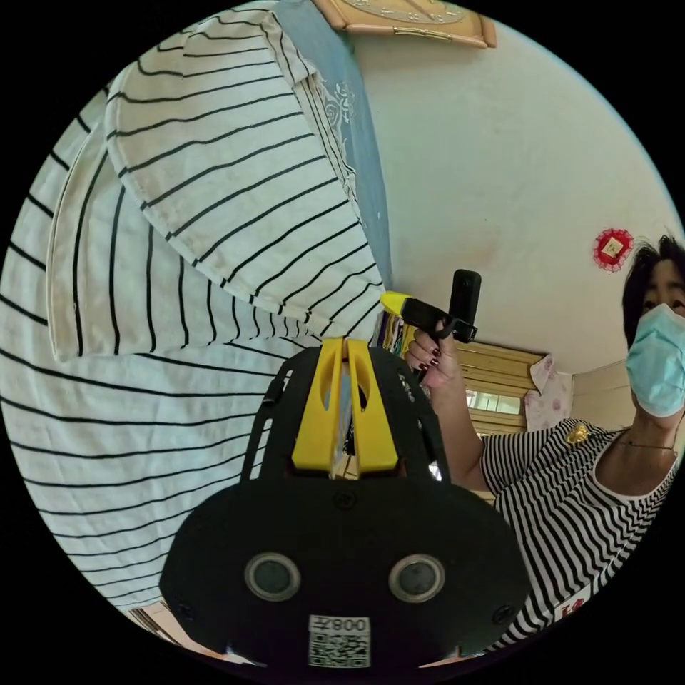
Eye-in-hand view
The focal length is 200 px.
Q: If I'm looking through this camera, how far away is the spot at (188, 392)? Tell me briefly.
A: Measured from the camera, the spot at (188, 392) is 11.1 cm away.
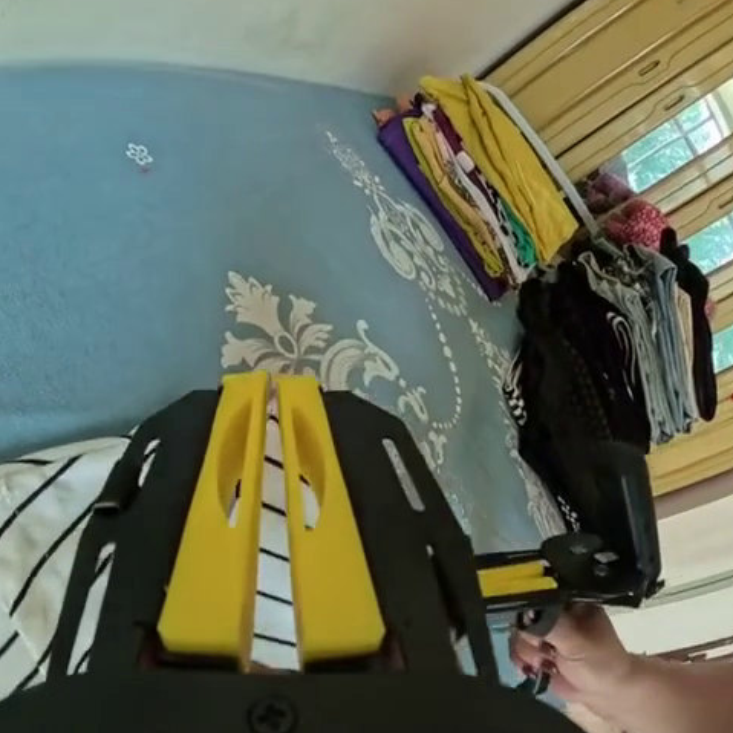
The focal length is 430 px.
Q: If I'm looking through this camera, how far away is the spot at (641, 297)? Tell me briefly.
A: Measured from the camera, the spot at (641, 297) is 70.4 cm away.
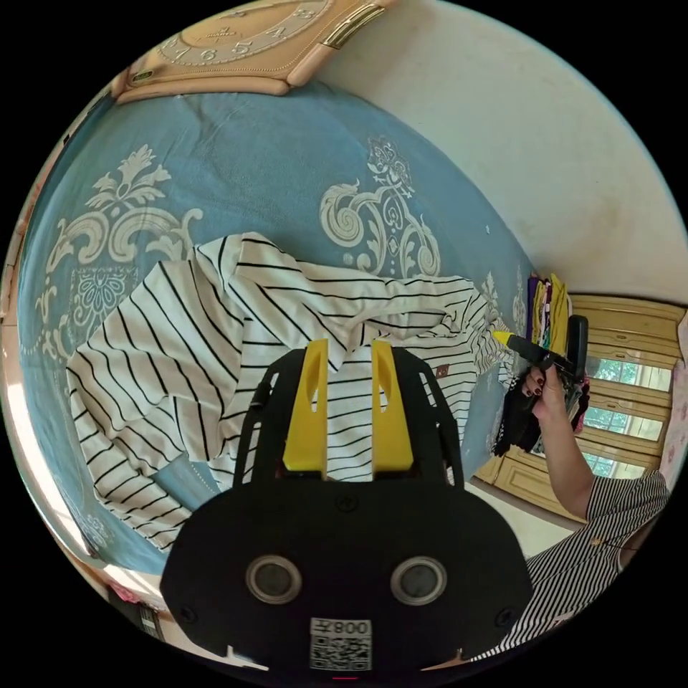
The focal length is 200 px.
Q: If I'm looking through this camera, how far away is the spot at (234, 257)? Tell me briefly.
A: Measured from the camera, the spot at (234, 257) is 14.5 cm away.
